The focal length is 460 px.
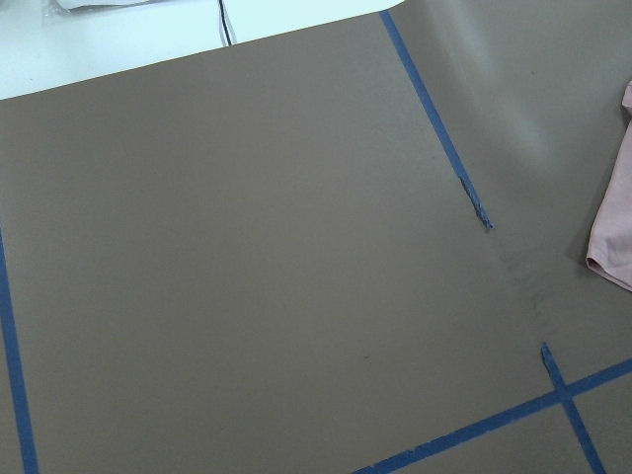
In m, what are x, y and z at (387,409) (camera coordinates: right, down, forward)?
(0.056, 0.132, 0.359)

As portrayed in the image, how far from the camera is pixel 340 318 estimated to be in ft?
1.240

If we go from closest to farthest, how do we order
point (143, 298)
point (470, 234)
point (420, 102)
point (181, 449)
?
point (181, 449), point (143, 298), point (470, 234), point (420, 102)

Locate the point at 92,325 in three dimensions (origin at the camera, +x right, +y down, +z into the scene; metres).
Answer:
(-0.177, 0.068, 0.363)

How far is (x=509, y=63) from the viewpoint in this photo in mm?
469

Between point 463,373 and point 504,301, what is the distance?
0.237ft

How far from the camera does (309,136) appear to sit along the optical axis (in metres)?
0.428

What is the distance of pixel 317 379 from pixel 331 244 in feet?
0.369

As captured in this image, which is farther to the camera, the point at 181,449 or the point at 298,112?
the point at 298,112

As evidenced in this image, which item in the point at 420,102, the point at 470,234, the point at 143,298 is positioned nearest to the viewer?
the point at 143,298

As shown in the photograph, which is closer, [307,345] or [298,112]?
[307,345]

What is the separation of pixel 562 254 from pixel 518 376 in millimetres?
118

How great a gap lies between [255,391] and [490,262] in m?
0.227

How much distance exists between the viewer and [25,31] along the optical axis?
0.556 meters

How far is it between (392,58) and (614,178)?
243 millimetres

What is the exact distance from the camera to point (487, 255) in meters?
0.404

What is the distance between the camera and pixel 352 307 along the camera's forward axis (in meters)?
0.382

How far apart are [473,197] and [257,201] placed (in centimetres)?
19.6

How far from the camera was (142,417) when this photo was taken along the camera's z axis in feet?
1.133

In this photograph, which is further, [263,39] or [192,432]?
[263,39]

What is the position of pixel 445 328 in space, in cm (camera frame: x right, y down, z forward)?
(10.7, 7.4, 38.1)

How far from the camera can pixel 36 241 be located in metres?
0.380

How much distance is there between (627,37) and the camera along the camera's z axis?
49.2cm
